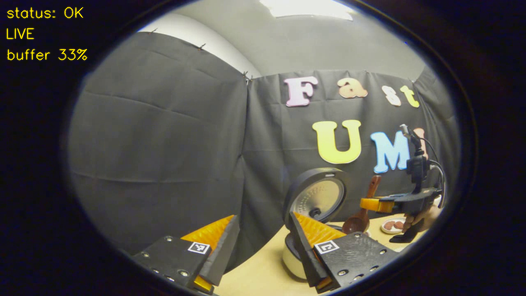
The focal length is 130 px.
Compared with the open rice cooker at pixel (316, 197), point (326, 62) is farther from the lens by 1477 mm.
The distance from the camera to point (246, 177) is 951 mm.
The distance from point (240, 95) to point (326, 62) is 2198 mm.
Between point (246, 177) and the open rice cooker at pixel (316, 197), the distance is 652 mm.
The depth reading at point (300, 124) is 907 mm.
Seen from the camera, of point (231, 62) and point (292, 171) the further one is point (231, 62).
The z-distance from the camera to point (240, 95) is 1089 mm.
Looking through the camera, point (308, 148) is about 845 mm away.
